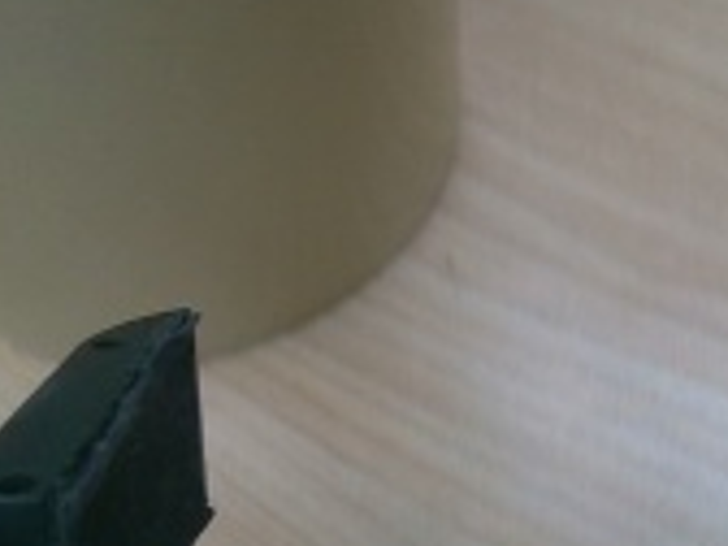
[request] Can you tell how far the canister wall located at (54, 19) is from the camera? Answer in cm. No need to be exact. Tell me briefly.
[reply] It's 12 cm away.
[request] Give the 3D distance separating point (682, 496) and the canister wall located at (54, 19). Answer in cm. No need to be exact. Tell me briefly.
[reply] That's roughly 13 cm.
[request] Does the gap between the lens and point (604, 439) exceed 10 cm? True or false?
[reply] true
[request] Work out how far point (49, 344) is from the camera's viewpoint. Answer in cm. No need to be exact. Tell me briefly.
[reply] Close to 19 cm.
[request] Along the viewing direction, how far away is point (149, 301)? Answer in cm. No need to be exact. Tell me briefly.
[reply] I'd estimate 17 cm.
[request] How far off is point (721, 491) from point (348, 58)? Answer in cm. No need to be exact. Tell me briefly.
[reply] Close to 10 cm.
